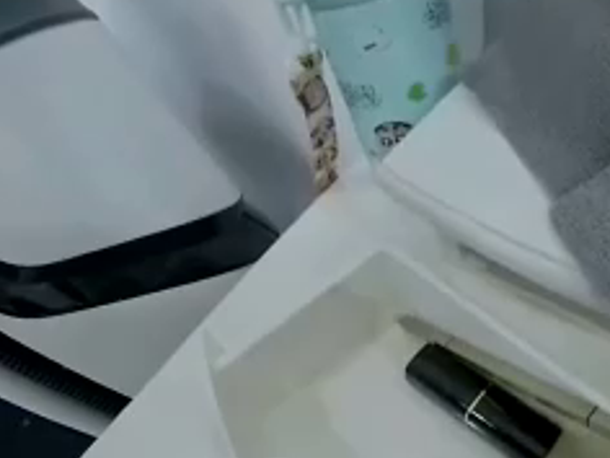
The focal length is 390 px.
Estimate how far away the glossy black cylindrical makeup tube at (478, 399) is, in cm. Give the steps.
Physical span ≈ 7.2 cm
Edges: (417, 354), (548, 450)
Span in the image = √((548 - 417)² + (450 - 354)²) = 162 px
Distance from the camera = focal length · physical span / span in the image = 390 · 7.2 / 162 = 17.3 cm
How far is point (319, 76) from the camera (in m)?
0.220
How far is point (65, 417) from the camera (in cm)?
37.2
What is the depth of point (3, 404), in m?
0.317
